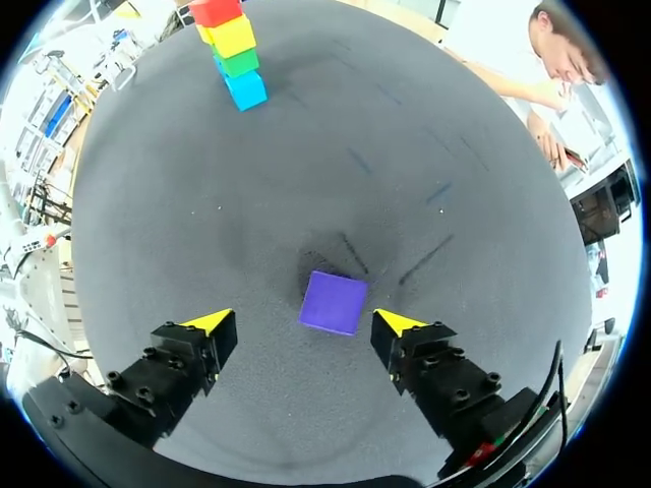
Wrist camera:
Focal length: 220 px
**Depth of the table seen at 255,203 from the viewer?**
15.5 cm

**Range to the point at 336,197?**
15.1 cm

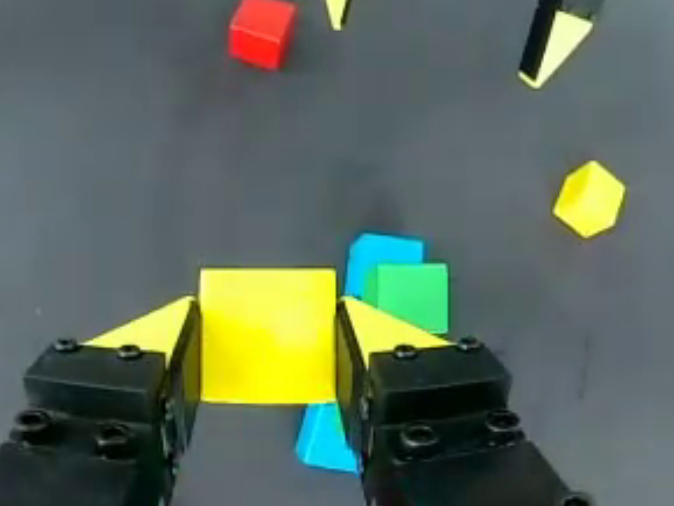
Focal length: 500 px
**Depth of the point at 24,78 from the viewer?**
24.2 cm

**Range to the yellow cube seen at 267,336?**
11.6 cm

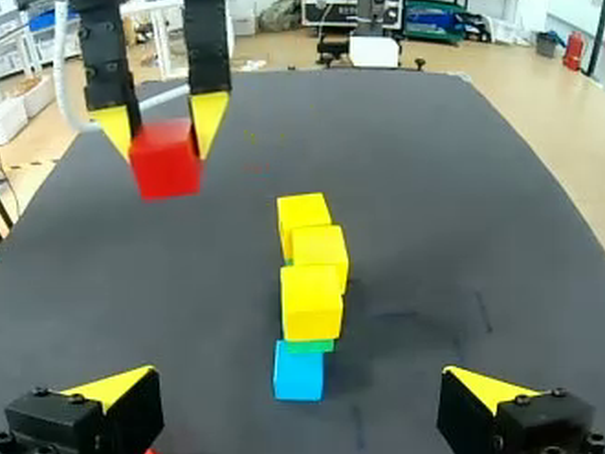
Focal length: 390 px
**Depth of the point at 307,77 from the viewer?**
64.7 cm

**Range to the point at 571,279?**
30.3 cm

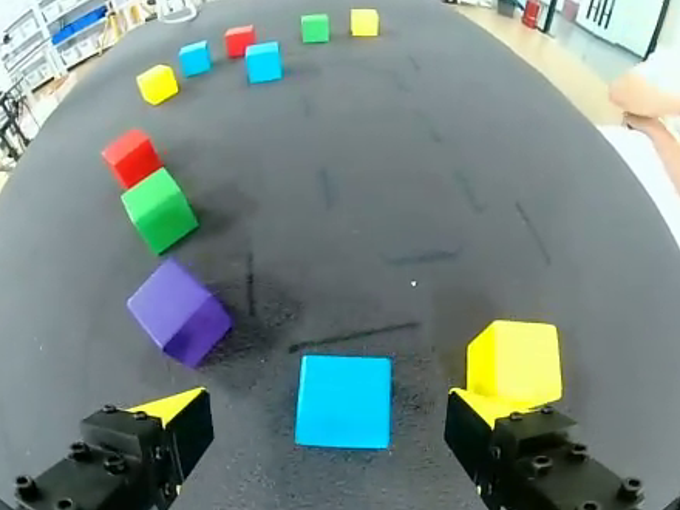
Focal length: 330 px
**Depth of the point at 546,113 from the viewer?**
25.0 cm

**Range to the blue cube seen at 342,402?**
9.9 cm

